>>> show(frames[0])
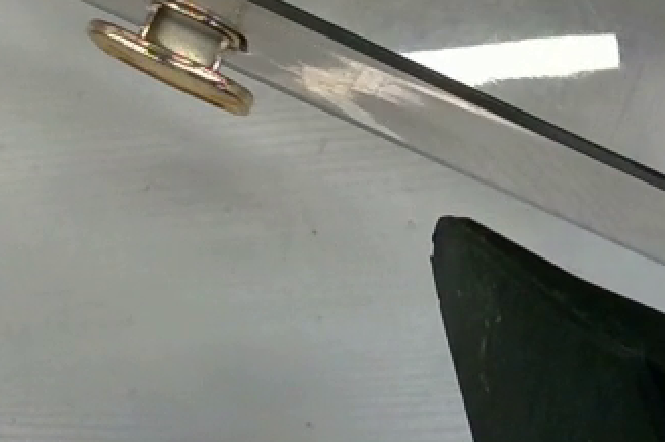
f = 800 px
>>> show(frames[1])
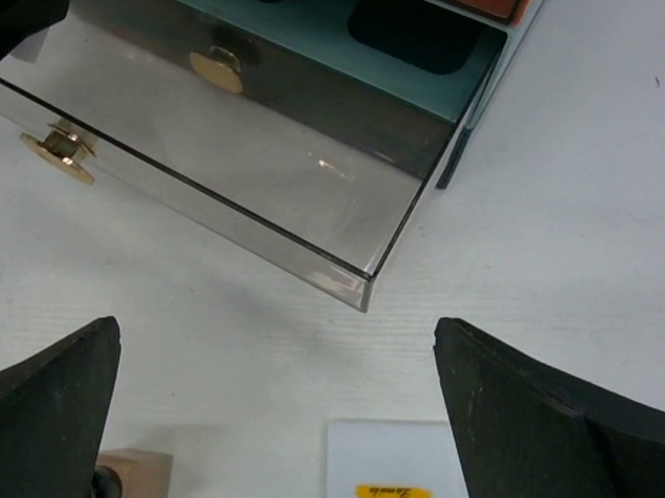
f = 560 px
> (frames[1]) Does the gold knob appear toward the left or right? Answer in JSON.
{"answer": "left"}
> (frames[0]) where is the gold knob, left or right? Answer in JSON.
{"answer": "left"}
